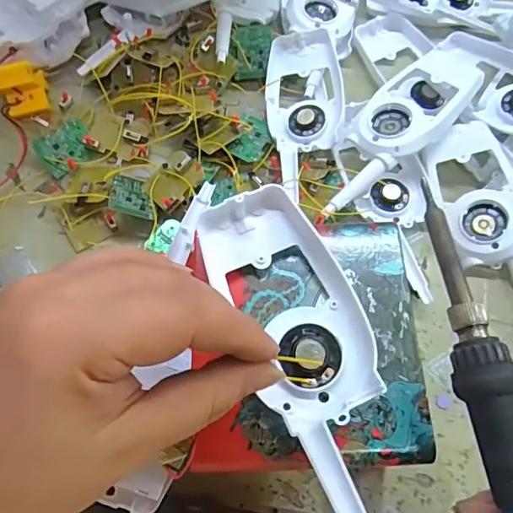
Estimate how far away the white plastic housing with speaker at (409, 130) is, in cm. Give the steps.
Endpoints: (439, 47), (366, 217)
Real size ≈ 13.9 cm
Size in pixels = √((439 - 366)² + (217 - 47)²) = 185 px
Focal length ≈ 480 px
Depth = focal length · real size / size in pixels = 480 · 13.9 / 185 = 36.1 cm
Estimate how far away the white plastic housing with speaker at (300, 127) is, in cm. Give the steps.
Endpoints: (277, 36), (297, 204)
Real size ≈ 13.0 cm
Size in pixels = √((297 - 277)² + (204 - 36)²) = 169 px
Depth = focal length · real size / size in pixels = 480 · 13.0 / 169 = 36.9 cm
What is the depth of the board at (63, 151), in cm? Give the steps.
Endpoints: (41, 161), (87, 129)
Real size ≈ 4.4 cm
Size in pixels = √((87 - 41)² + (161 - 129)²) = 56 px
Depth = focal length · real size / size in pixels = 480 · 4.4 / 56 = 37.7 cm
